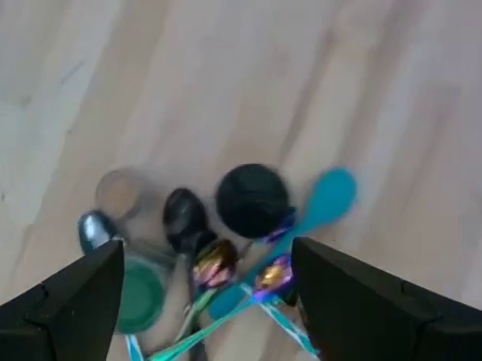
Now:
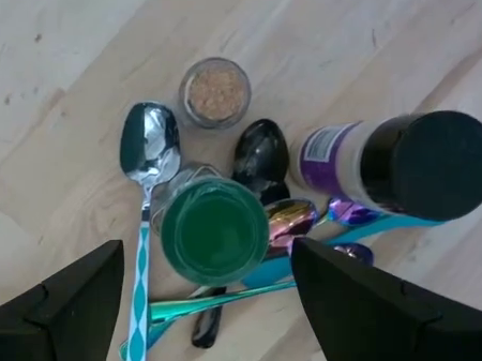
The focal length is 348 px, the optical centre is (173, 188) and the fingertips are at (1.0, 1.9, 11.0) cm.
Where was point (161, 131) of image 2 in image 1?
[100, 231]
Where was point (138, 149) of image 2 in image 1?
[90, 248]
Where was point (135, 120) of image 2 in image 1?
[81, 230]
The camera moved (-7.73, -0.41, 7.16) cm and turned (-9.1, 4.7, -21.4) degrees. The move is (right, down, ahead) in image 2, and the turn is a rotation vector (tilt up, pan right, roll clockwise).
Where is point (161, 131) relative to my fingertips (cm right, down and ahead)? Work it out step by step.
Match in image 1: (100, 231)
Lens distortion: small
Corrected for the turn = (100, 231) rotated by (9.1, -4.7, 21.4) degrees = (70, 142)
Shift in x = 70 - 161 = -91 px
Pixels from centre = 70 - 173 = -103 px
Depth = (focal length · move right - pixels from centre · move ahead) / shift = (348 · (-7.73) - (-103) · 7.16) / (-91) = (-2690.04 - (-737.48)) / (-91) = -1952.56 / (-91) = 21.5 cm
Right of the camera = (x - centre x) · depth / focal length = (161 - 173) · 21.5 / 348 = -0.7 cm
Down from the camera = (y - centre y) · depth / focal length = (131 - 188) · 21.5 / 348 = -3.5 cm
Offset = (right, down, depth) - fingertips = (-0.7, -3.5, 21.5) - (1.0, 1.9, 11.0) = (-1.7, -5.4, 10.5) cm
Between the fingers? no
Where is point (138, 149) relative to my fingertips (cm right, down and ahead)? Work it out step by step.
Match in image 1: (90, 248)
Lens distortion: small
Corrected for the turn = (90, 248) rotated by (9.1, -4.7, 21.4) degrees = (54, 154)
Shift in x = 54 - 138 = -84 px
Pixels from centre = 54 - 173 = -119 px
Depth = (focal length · move right - pixels from centre · move ahead) / shift = (348 · (-7.73) - (-119) · 7.16) / (-84) = (-2690.04 - (-852.04)) / (-84) = -1838 / (-84) = 21.9 cm
Right of the camera = (x - centre x) · depth / focal length = (138 - 173) · 21.9 / 348 = -2.2 cm
Down from the camera = (y - centre y) · depth / focal length = (149 - 188) · 21.9 / 348 = -2.5 cm
Offset = (right, down, depth) - fingertips = (-2.2, -2.5, 21.9) - (1.0, 1.9, 11.0) = (-3.2, -4.4, 10.9) cm
Between the fingers? no
